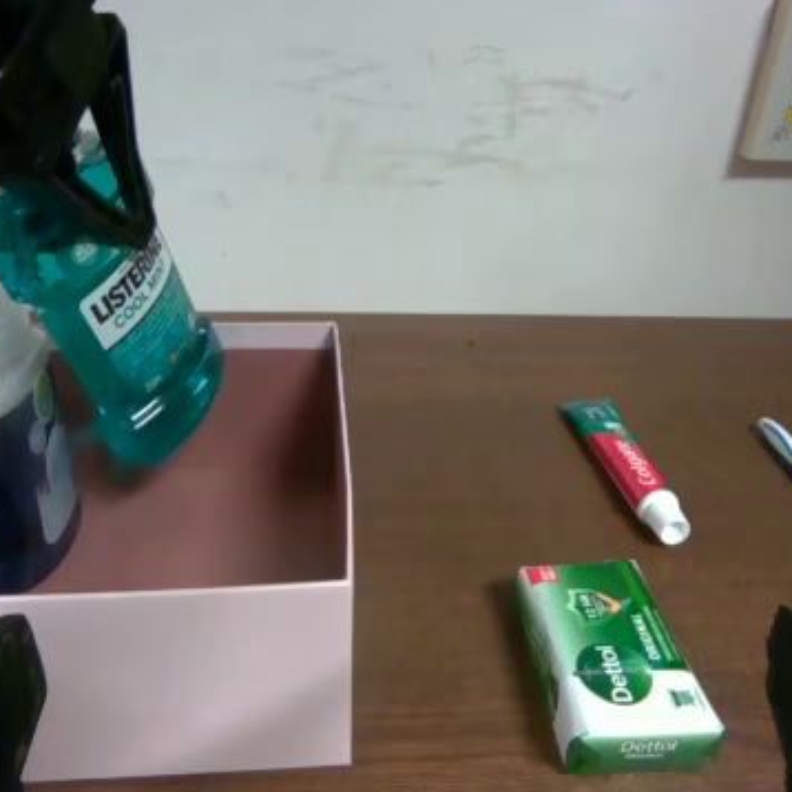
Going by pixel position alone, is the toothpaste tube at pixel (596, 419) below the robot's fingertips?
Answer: no
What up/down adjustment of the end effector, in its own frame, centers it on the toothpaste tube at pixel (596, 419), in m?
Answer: down by 0.136
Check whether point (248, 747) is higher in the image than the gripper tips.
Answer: no
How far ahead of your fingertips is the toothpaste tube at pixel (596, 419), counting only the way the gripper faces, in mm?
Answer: 340
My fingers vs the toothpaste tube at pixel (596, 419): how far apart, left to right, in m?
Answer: right by 0.133
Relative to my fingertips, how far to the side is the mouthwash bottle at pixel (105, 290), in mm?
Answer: left by 105
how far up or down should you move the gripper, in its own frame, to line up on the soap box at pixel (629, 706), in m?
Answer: down by 0.137
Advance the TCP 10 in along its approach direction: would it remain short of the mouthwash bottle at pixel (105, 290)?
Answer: no
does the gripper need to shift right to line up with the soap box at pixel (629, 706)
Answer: yes
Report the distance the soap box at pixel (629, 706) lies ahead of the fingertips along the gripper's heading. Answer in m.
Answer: 0.114
